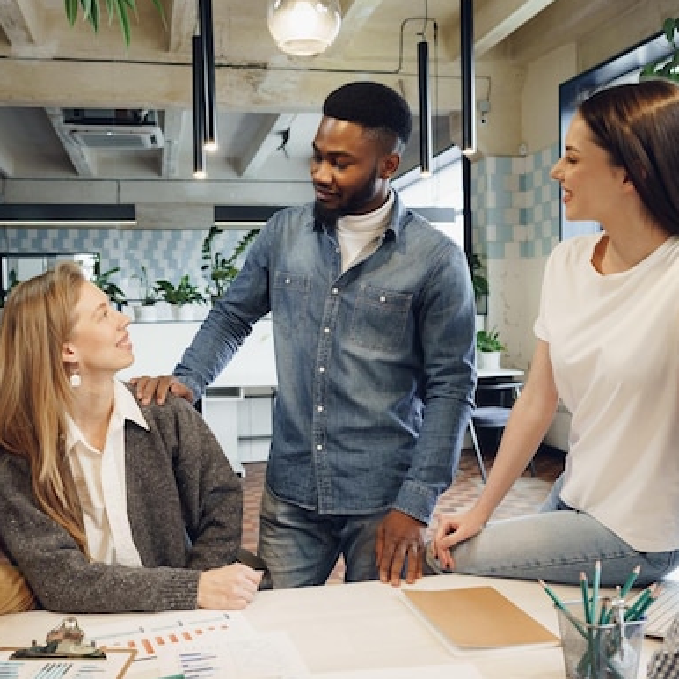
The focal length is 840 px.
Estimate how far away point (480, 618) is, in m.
1.400
